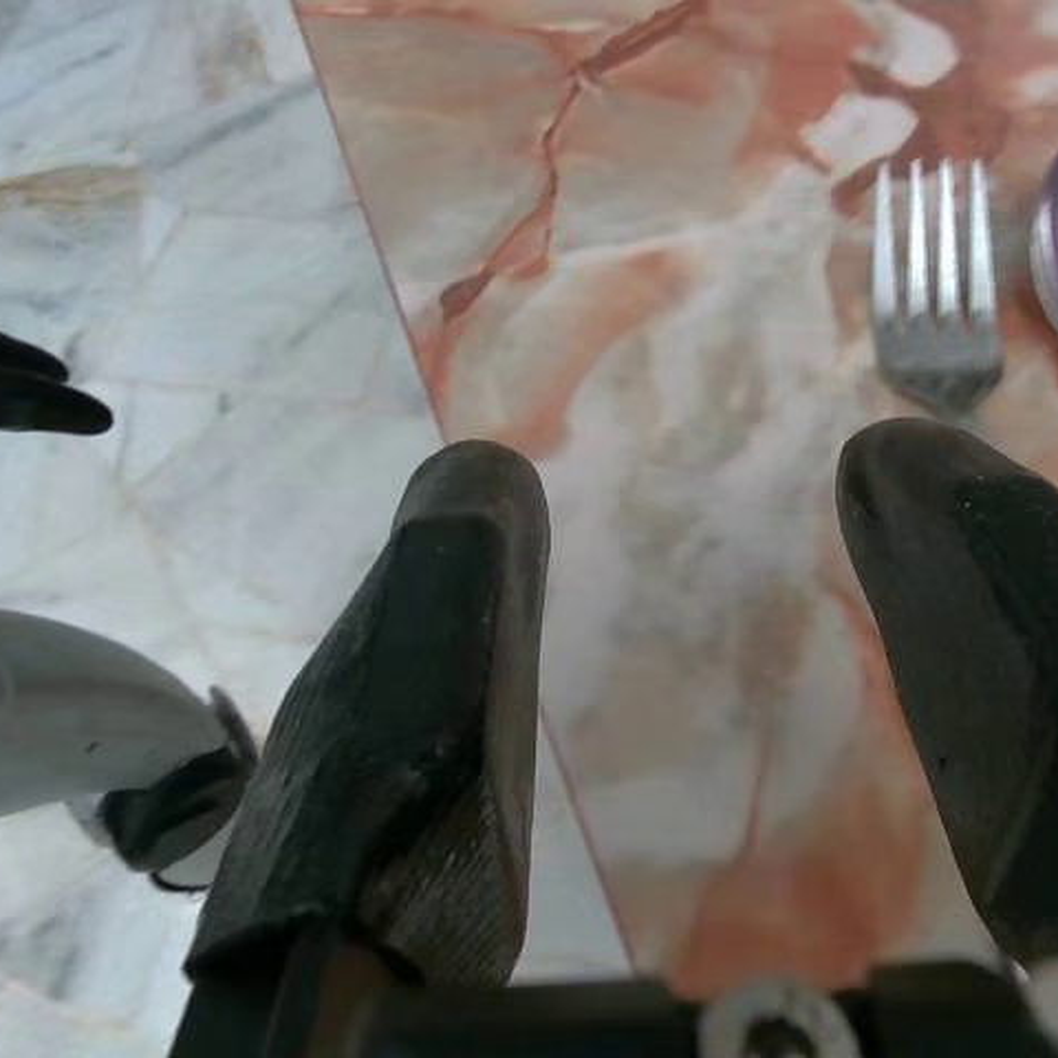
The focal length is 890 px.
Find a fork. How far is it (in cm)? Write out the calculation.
Pixel: (937, 349)
Opposite edges: (872, 295), (995, 284)
Apparent size = sqrt((995 - 872)^2 + (295 - 284)^2) = 123 px
Physical size: about 2.4 cm
Distance from the camera = focal length * physical size / apparent size = 890 * 2.4 / 123 = 17.4 cm
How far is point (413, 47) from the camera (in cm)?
26.6
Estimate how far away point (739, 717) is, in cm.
14.4
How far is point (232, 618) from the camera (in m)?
1.059
